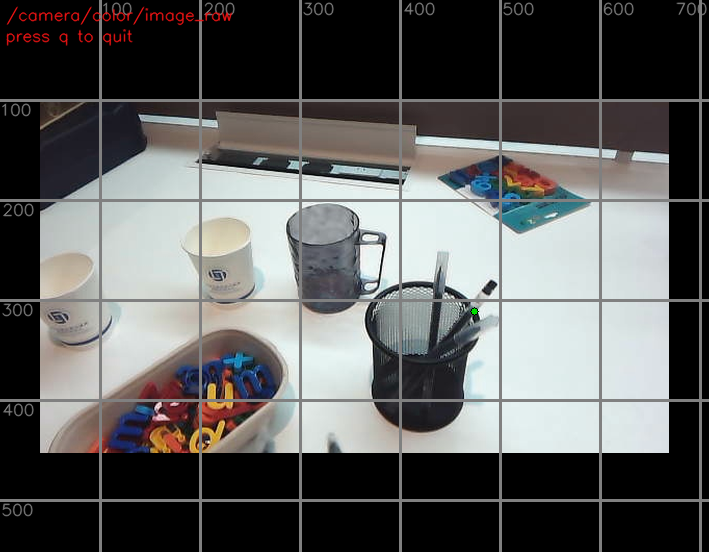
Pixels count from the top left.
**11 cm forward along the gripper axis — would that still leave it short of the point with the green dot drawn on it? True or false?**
true

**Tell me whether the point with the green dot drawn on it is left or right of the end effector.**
right

